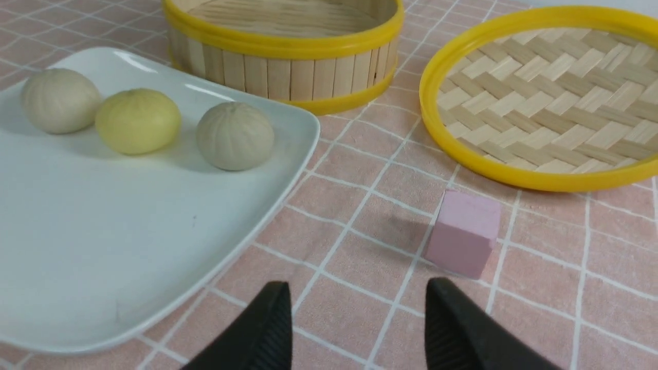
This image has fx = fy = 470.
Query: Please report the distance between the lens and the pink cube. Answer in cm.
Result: 26.5
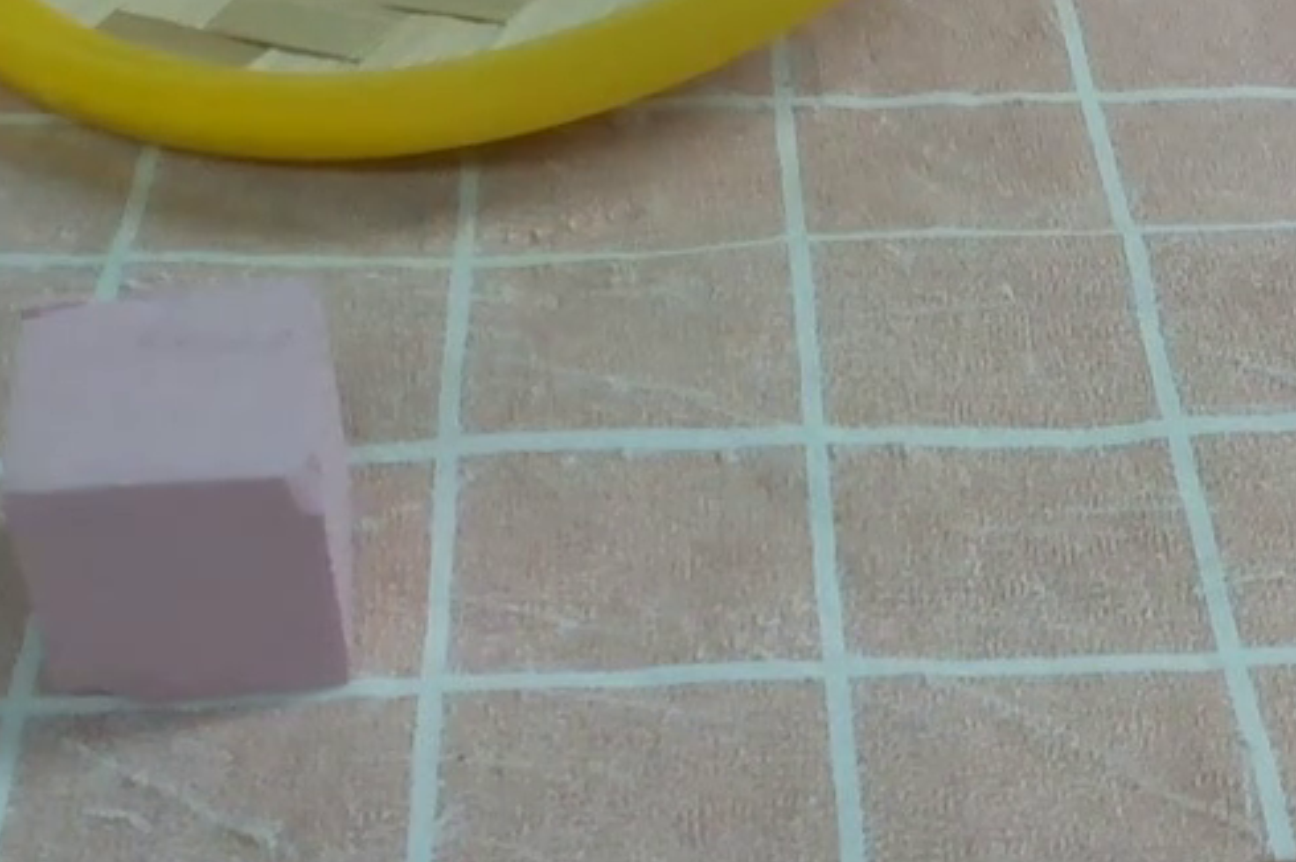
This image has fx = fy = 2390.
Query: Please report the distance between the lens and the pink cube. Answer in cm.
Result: 26.5
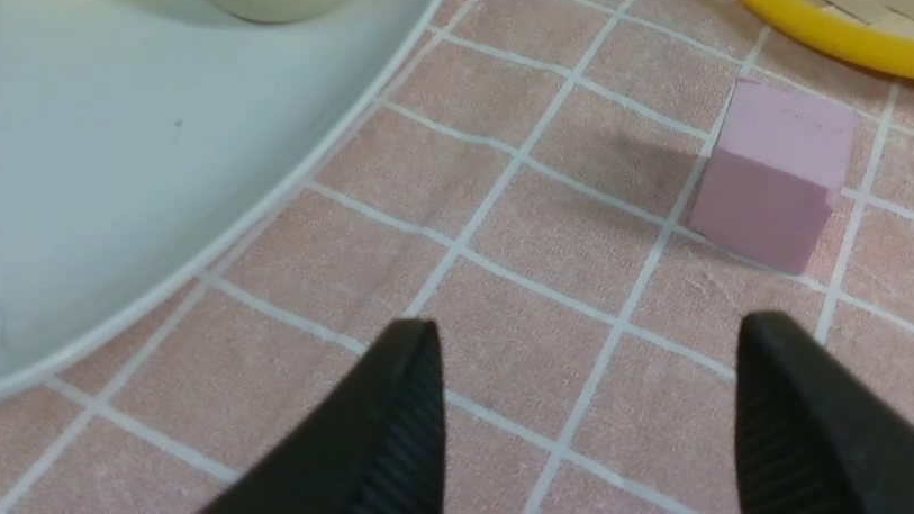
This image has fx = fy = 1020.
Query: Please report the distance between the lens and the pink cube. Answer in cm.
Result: 26.7
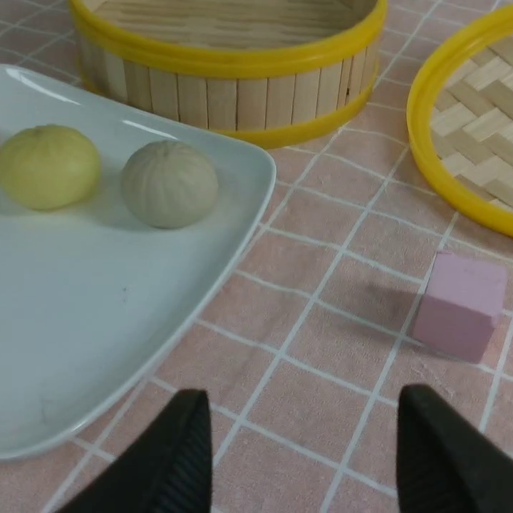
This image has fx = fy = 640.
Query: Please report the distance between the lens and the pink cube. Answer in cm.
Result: 29.5
